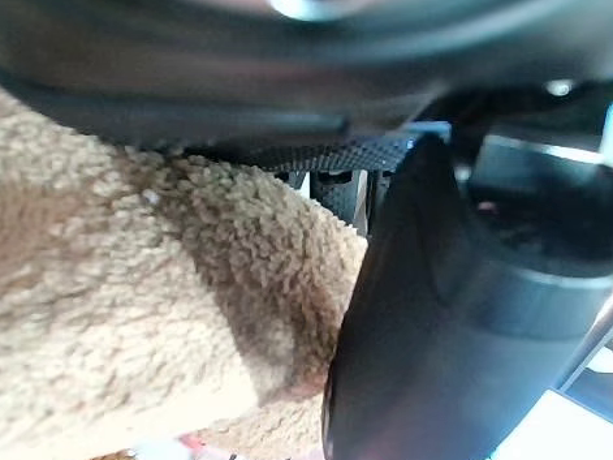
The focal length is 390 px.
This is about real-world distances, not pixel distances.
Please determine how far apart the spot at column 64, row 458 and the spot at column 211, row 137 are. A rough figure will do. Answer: about 6 centimetres
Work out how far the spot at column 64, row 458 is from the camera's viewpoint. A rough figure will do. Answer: about 6 centimetres
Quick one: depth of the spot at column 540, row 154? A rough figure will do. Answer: about 5 centimetres
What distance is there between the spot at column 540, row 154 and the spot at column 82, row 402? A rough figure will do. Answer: about 8 centimetres
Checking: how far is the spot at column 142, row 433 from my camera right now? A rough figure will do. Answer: about 7 centimetres
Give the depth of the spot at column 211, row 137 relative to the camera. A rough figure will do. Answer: about 7 centimetres
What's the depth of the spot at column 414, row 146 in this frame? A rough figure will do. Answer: about 6 centimetres
